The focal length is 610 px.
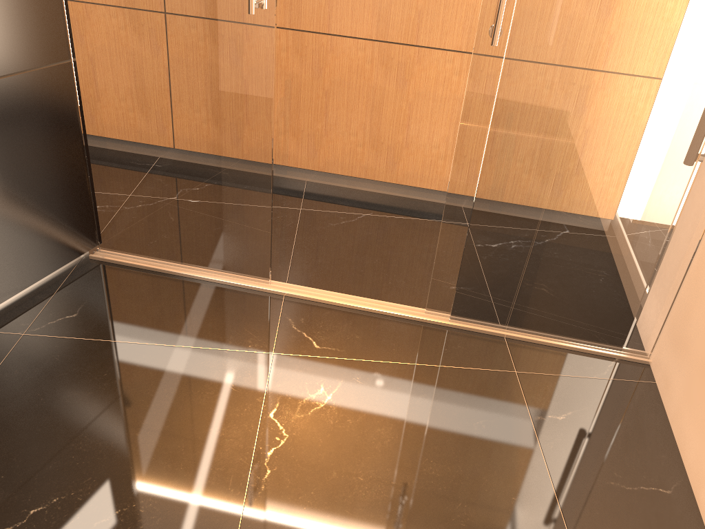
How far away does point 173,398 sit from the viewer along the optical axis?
2.22 m

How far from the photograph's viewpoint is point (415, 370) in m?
2.47

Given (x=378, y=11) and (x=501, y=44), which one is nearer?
(x=501, y=44)

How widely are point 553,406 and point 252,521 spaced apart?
1.22 m

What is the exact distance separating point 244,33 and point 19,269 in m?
1.35

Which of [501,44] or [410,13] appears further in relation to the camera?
[410,13]

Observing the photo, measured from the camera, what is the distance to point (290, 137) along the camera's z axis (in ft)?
12.4

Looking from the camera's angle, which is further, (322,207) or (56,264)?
(322,207)

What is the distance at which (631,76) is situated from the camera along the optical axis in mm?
2095

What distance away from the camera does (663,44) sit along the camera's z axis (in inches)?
79.9

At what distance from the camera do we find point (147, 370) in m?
2.33

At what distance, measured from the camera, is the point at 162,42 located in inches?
94.4

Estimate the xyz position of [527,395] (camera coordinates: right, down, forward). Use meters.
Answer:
(0.69, 0.51, 2.40)

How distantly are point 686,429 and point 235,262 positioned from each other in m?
1.96

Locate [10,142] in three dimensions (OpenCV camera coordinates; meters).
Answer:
(-1.32, -0.47, 2.35)

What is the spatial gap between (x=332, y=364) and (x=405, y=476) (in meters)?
0.59

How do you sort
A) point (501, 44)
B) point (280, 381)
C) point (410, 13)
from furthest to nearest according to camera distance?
point (410, 13) > point (280, 381) > point (501, 44)

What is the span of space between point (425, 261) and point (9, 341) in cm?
194

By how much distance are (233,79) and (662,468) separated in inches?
84.4

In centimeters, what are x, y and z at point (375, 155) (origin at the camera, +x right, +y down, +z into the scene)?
(14, -67, 374)

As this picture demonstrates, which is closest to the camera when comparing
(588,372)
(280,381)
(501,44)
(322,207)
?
(501,44)

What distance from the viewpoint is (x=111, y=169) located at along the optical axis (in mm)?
2734

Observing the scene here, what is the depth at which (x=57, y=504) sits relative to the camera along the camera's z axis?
1811mm
